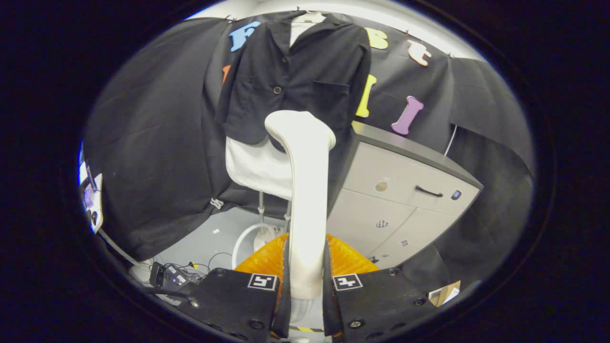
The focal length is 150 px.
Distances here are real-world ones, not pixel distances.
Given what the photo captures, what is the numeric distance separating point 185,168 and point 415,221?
1.380 meters

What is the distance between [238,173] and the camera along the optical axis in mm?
471

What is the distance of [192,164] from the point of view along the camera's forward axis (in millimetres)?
907

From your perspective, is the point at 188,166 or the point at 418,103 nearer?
the point at 418,103

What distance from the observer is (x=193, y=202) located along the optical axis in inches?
41.30

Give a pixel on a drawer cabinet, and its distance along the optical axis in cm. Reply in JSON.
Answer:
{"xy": [404, 190], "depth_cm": 35.0}

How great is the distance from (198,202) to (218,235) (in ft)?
1.287

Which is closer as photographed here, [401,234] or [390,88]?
[401,234]

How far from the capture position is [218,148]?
1.023 meters

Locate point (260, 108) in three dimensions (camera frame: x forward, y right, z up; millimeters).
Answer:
(375, -136, 207)

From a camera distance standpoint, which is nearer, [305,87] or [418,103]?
[305,87]

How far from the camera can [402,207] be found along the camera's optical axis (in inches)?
14.93

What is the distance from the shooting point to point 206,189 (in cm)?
113.4

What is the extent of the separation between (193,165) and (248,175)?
819 mm

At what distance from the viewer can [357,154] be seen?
13.12 inches

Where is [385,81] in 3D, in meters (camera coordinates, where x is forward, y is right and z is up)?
(0.650, 0.446, 0.617)

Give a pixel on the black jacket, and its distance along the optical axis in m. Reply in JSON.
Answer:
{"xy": [305, 72], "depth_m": 0.324}

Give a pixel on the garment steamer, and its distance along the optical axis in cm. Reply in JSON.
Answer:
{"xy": [305, 190], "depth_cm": 12.9}

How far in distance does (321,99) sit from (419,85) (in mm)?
810

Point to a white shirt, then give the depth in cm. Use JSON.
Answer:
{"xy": [258, 169], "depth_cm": 45.4}

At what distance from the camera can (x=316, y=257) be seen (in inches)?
3.88
